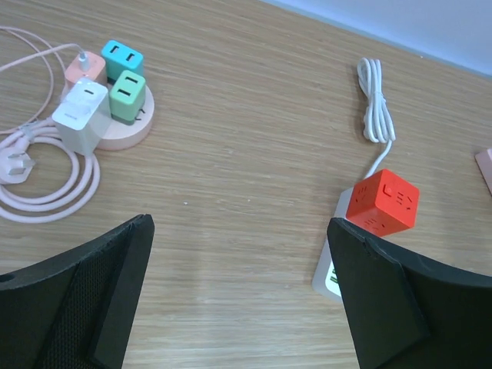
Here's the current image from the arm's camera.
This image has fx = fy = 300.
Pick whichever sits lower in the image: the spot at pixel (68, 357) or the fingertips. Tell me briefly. In the image, the spot at pixel (68, 357) appears lower than the fingertips.
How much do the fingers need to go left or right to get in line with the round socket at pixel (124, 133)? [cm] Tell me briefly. 13.4 centimetres left.
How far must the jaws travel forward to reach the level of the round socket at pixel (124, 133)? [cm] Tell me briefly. Estimated 18.3 centimetres.
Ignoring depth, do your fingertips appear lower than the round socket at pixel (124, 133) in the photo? Yes.
